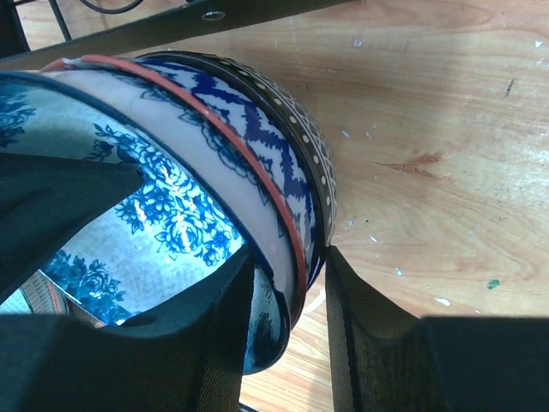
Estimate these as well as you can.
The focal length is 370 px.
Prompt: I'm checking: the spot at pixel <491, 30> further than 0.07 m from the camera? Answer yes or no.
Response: Yes.

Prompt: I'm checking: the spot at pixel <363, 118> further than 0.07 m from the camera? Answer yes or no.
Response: Yes.

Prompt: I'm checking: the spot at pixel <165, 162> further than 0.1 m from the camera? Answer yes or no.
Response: Yes.

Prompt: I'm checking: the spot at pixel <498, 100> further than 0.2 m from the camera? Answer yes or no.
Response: No.

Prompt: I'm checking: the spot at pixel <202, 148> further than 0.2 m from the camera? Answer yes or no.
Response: No.

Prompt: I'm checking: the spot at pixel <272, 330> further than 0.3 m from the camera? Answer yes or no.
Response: No.

